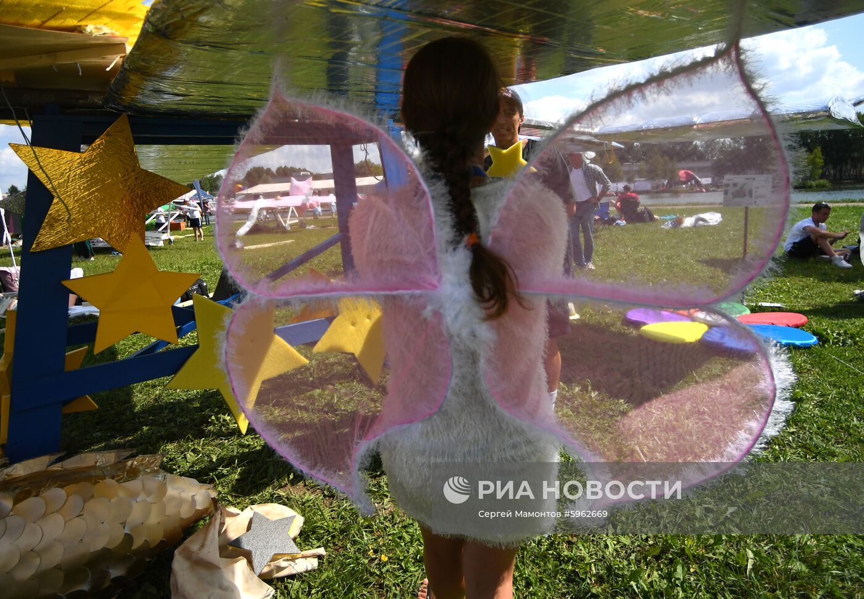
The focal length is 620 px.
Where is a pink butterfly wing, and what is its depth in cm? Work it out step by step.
Location: (634, 274)
Endpoints: (606, 474), (693, 66)
Size in the image = √((693 - 606)² + (474 - 66)²) = 417 px
Actual size ≈ 63.5 cm
Distance from the camera = focal length × actual size / size in the image = 620 × 63.5 / 417 = 94.4 cm
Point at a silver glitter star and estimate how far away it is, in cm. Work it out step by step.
Location: (266, 540)
Endpoints: (232, 546), (295, 517)
Size in the image = √((295 - 232)² + (546 - 517)²) = 69 px
Actual size ≈ 20.4 cm
Distance from the camera = focal length × actual size / size in the image = 620 × 20.4 / 69 = 183.3 cm
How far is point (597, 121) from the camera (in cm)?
87.8
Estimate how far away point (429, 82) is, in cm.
94.9
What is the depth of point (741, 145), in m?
0.87
